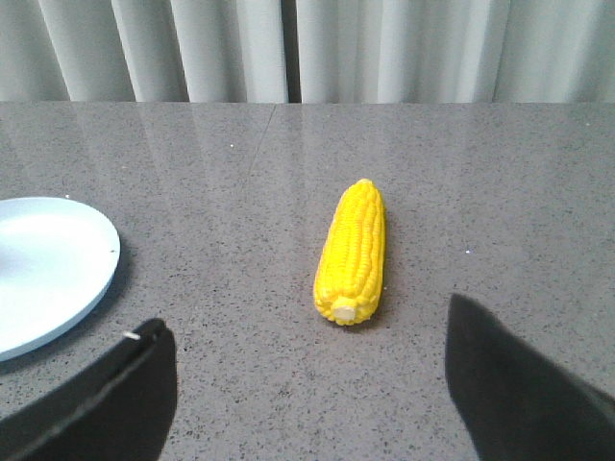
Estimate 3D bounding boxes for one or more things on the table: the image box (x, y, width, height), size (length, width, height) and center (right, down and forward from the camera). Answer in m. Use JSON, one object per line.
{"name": "yellow corn cob", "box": [313, 179, 72, 146], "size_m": [0.155, 0.047, 0.047], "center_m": [0.041, 0.016, 0.399]}

